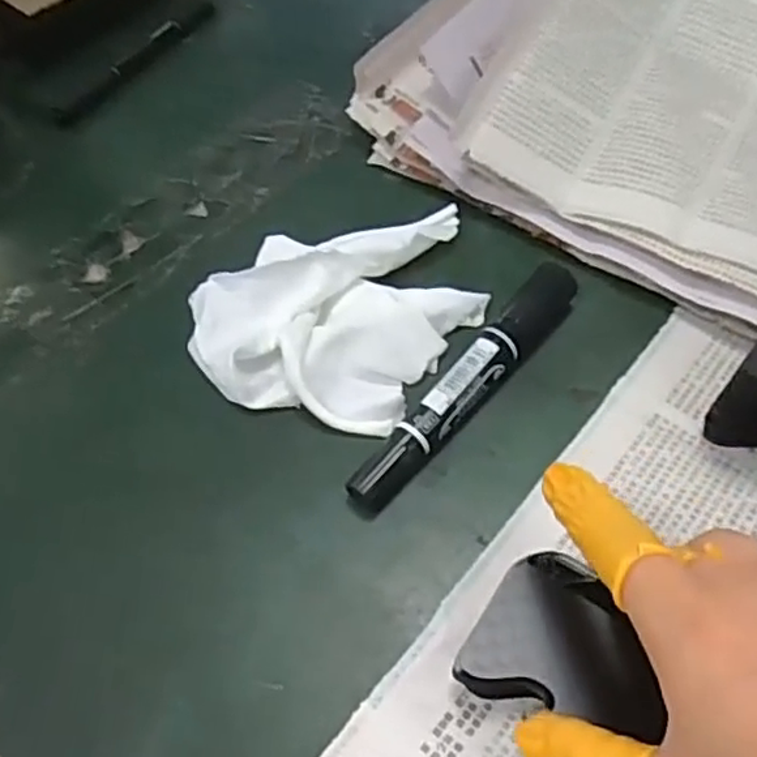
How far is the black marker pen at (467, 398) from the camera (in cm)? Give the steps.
Edges: (570, 271), (358, 511)
Physical size parallel to the image plane ≈ 13.8 cm
Size in the image = √((570 - 358)² + (511 - 271)²) = 320 px
Focal length ≈ 780 px
Depth = focal length · physical size / size in the image = 780 · 13.8 / 320 = 33.6 cm
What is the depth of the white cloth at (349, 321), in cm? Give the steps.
Edges: (187, 300), (490, 300)
Physical size parallel to the image plane ≈ 13.9 cm
Size in the image = 490 - 187 = 303 px
Depth = focal length · physical size / size in the image = 780 · 13.9 / 303 = 35.8 cm
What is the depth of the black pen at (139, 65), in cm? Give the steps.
Edges: (56, 124), (211, 2)
Physical size parallel to the image plane ≈ 12.4 cm
Size in the image = √((211 - 56)² + (124 - 2)²) = 197 px
Depth = focal length · physical size / size in the image = 780 · 12.4 / 197 = 49.1 cm
